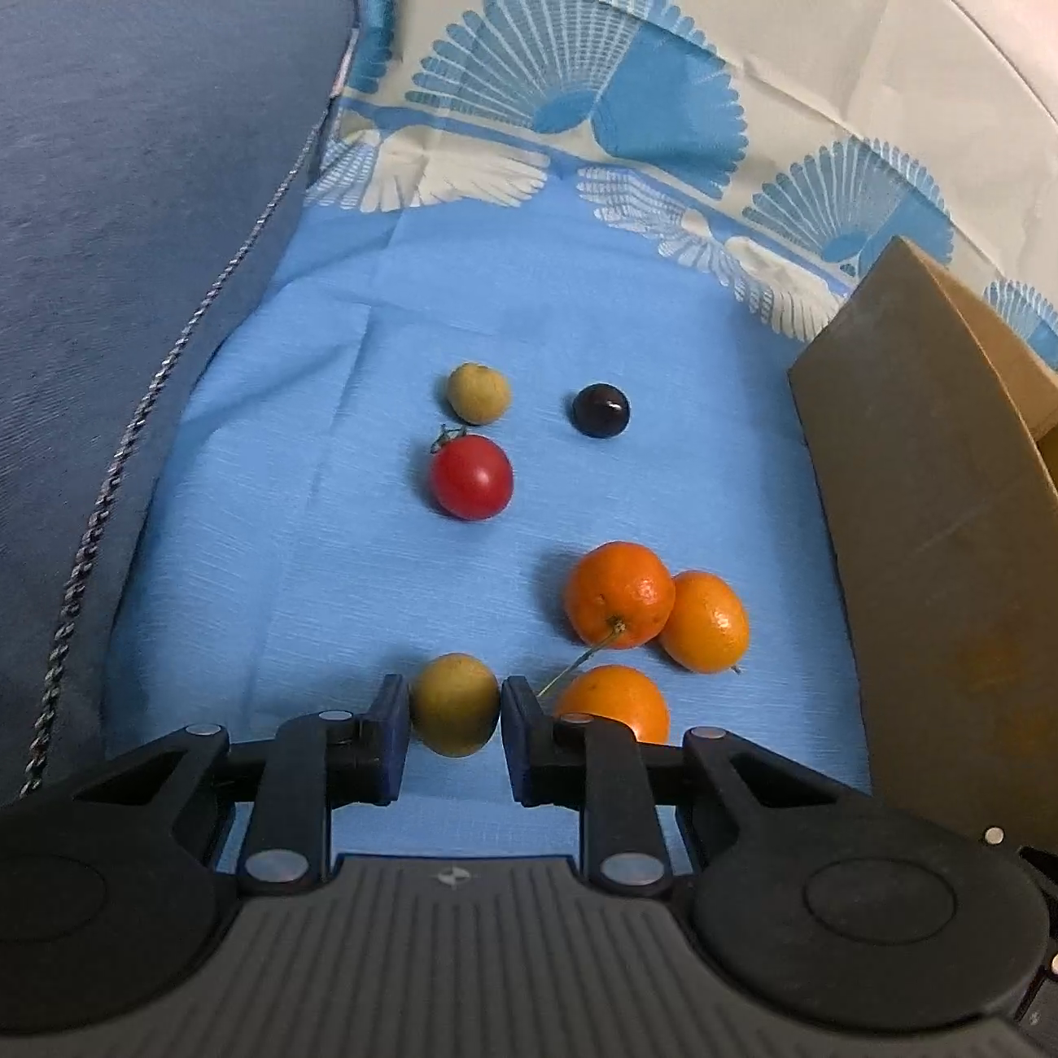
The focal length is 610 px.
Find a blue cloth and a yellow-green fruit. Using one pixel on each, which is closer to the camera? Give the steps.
Blue cloth: pixel (330, 522), depth ≈ 21.5 cm
Yellow-green fruit: pixel (456, 705), depth ≈ 14.1 cm
Comparison: 14.1 < 21.5
Closer: yellow-green fruit
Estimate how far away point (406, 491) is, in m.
0.232
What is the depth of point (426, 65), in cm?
34.4
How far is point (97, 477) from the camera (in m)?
0.154
